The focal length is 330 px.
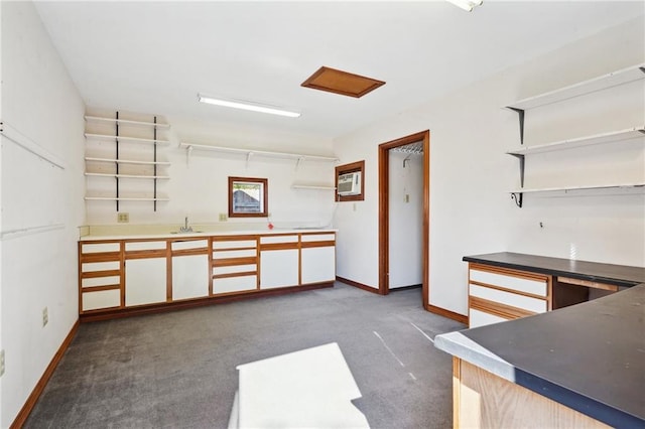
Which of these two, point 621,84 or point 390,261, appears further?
point 390,261

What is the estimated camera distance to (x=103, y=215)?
4.14m

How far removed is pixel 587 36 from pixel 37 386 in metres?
4.55

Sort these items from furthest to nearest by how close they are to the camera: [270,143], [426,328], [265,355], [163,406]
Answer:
[270,143]
[426,328]
[265,355]
[163,406]

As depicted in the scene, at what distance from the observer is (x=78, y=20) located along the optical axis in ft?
7.55

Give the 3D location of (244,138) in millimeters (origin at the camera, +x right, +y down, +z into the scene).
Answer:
(-1199, -1168, 5023)

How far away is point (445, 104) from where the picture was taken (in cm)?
365

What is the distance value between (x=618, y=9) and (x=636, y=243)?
156cm

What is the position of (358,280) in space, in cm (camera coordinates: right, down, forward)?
(55, 102, 507)

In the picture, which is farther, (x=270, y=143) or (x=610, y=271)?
(x=270, y=143)

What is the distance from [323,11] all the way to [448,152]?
6.92 feet

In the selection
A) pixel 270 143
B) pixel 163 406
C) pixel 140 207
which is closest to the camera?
pixel 163 406

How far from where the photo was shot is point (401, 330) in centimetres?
319

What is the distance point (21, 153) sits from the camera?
74.2 inches

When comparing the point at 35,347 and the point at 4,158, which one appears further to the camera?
the point at 35,347

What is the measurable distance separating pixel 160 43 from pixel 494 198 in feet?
10.5

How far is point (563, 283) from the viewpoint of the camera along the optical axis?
224cm

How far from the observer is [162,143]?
14.6 feet

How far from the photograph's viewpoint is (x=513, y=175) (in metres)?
2.95

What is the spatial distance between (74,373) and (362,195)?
388cm

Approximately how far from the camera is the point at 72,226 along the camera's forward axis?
10.5ft

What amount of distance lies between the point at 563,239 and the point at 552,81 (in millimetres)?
1297

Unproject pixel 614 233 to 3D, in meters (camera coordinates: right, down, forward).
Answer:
(2.06, 0.13, 2.31)
